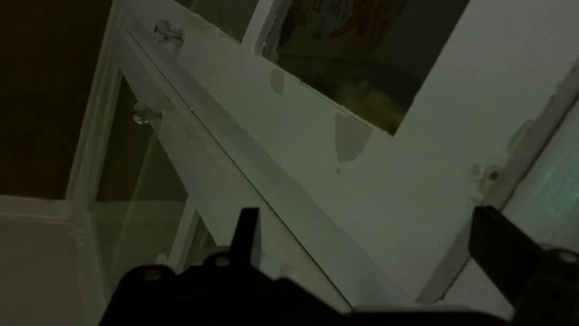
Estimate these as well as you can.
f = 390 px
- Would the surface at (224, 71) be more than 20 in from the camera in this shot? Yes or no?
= No.
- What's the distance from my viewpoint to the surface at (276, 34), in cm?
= 36.5
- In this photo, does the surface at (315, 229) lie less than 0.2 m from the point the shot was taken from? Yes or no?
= No.
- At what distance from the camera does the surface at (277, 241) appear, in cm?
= 29.3
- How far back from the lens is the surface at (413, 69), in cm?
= 40.2
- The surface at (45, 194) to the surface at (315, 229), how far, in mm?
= 1021
